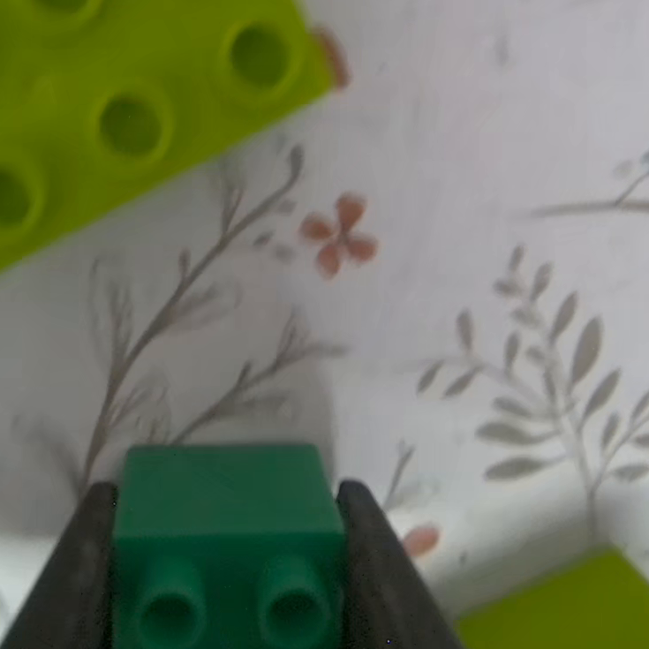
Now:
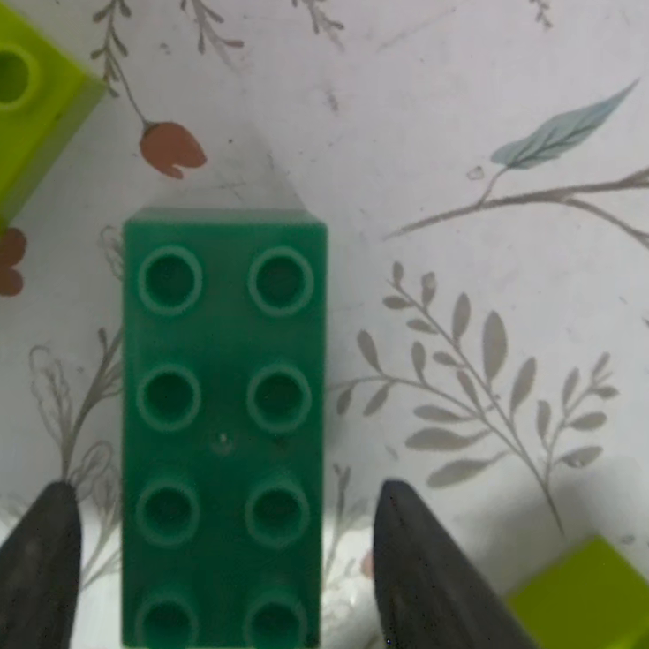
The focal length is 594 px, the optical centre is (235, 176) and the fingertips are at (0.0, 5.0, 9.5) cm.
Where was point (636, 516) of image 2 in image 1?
out of view
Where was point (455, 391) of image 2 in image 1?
[536, 389]
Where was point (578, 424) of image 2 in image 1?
[639, 441]
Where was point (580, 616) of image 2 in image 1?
[605, 627]
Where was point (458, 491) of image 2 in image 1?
[510, 486]
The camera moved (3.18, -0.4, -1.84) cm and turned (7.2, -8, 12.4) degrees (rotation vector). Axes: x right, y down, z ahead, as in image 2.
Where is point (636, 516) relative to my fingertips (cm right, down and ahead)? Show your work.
In image 1: out of view, so can't triangulate
Depth by eye: about 10.5 cm
Right of the camera: about 7.1 cm
Down from the camera: about 5.7 cm
From the fingertips = (right, down, depth) - fingertips = (7.1, 5.7, 10.5) - (0.0, 5.0, 9.5) = (7.1, 0.7, 1.0) cm
Would the fingertips close on that exact spot? no
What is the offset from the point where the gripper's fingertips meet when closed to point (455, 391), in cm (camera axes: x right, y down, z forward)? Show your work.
In image 1: (536, 389)
Lens distortion: small
Corrected for the turn = (536, 389) rotated by (-7.2, 8, -12.4) degrees = (723, 411)
Shift in x = 723 - 455 = 268 px
Pixels from centre = 723 - 235 = 488 px
Depth = (focal length * move right - pixels from centre * move ahead) / shift = (594 * 3.18 - 488 * (-1.84)) / 268 = (1888.92 - (-897.92)) / 268 = 2786.84 / 268 = 10.4 cm
Right of the camera: about 3.9 cm
Down from the camera: about 3.6 cm
From the fingertips = (right, down, depth) - fingertips = (3.9, 3.6, 10.4) - (0.0, 5.0, 9.5) = (3.9, -1.4, 0.9) cm
Would the fingertips close on that exact spot? maybe
